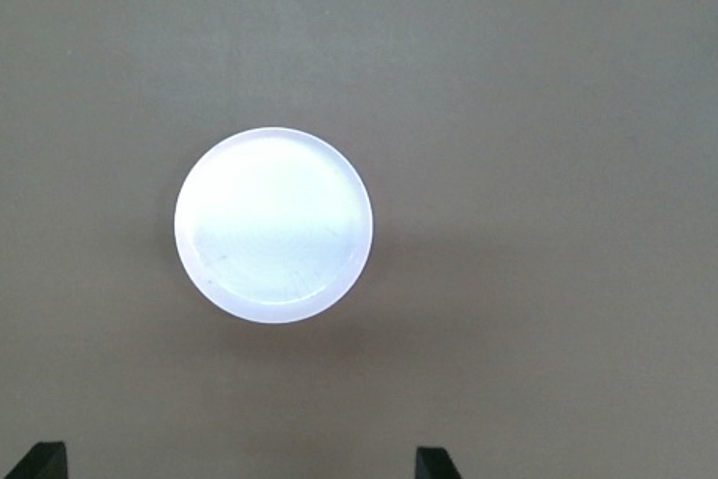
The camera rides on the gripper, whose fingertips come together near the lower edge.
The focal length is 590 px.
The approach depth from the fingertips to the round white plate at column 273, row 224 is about 40.7 cm.
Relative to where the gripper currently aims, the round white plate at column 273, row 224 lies 0.3 cm right and 3.3 cm up.
